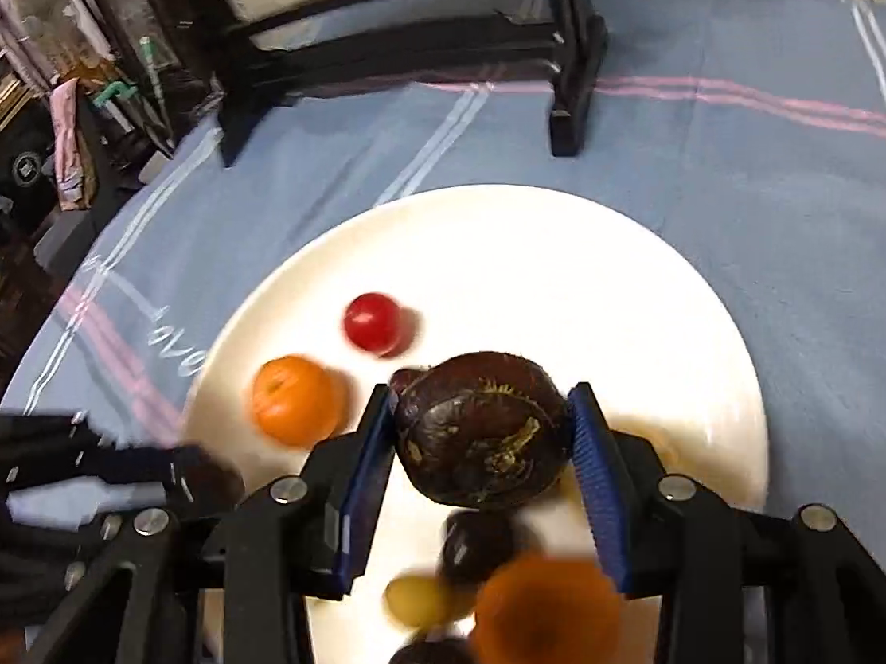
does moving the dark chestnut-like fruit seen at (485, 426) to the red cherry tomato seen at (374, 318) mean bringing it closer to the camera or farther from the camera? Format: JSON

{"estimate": "farther"}

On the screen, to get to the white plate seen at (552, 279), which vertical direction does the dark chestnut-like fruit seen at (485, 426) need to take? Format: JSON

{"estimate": "up"}

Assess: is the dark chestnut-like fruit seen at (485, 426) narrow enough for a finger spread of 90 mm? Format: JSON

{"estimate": true}

